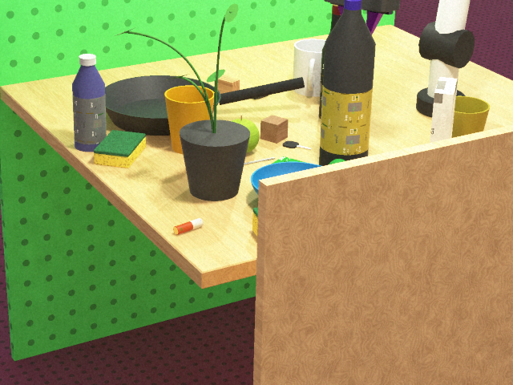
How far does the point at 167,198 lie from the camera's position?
6.708ft

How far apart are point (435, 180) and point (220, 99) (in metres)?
0.756

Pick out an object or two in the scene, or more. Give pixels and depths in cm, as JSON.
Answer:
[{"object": "battery", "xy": [187, 226], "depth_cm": 192.6}, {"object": "block", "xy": [228, 84], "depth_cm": 248.4}]

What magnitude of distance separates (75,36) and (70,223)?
43.8 centimetres

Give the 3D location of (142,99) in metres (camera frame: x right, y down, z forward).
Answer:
(-0.233, -0.189, 2.455)

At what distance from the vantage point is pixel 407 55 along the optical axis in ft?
9.077

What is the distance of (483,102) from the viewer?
224.2 cm

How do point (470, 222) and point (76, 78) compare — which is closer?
point (470, 222)

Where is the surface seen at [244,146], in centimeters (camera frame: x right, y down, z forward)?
(-1.9, -7.7, 201.3)

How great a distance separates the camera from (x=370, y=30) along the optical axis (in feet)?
6.993

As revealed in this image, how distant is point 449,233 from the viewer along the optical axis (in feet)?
5.795

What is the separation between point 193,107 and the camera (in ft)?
7.097

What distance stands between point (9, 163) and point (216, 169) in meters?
0.756

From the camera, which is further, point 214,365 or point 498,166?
point 214,365

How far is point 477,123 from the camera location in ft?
7.213

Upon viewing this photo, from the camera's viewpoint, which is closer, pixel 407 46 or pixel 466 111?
pixel 466 111

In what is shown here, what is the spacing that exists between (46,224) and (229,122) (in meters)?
0.782

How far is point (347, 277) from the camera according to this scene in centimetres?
169.6
